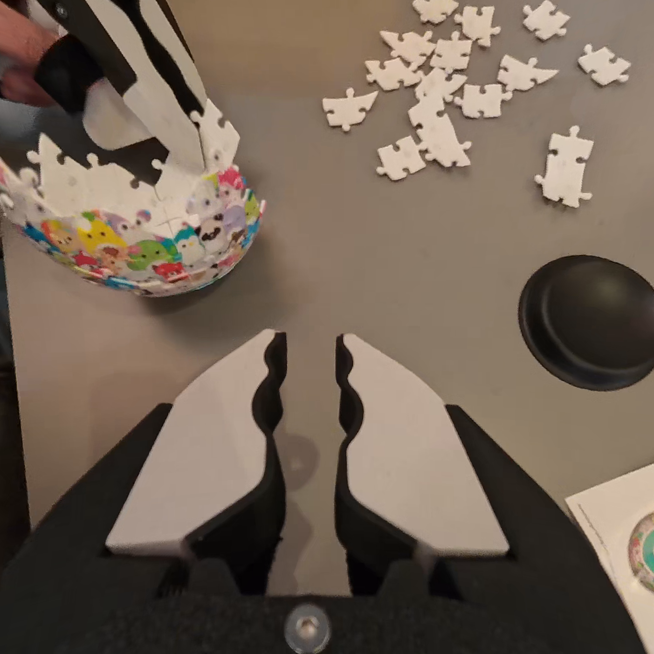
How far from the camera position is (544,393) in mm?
235

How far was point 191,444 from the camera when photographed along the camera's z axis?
0.255 ft

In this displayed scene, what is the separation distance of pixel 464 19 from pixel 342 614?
0.406m

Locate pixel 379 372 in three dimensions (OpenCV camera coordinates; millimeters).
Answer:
(14, 13, 105)

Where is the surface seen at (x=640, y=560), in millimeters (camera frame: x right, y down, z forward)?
(175, 132, 204)

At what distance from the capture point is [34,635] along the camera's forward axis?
4.5 centimetres

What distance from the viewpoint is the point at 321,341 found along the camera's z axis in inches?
9.49

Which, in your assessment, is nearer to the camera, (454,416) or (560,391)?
(454,416)

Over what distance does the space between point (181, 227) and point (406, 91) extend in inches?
8.97

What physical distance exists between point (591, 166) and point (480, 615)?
0.331 meters

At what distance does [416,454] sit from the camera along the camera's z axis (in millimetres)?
78

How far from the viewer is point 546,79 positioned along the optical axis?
12.22 inches

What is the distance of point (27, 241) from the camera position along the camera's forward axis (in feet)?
0.839

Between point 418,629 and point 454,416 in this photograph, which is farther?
point 454,416

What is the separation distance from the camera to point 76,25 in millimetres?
191

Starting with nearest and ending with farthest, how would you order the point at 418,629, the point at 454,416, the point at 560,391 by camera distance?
the point at 418,629 → the point at 454,416 → the point at 560,391

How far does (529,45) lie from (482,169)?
0.120m

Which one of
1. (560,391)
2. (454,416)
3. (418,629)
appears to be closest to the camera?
(418,629)

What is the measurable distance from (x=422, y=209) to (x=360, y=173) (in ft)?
0.169

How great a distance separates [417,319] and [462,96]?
0.180 metres

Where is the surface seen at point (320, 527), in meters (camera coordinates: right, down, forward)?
(-0.004, 0.116, 0.204)

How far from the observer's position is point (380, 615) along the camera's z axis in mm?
47

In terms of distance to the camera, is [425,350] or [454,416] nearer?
[454,416]
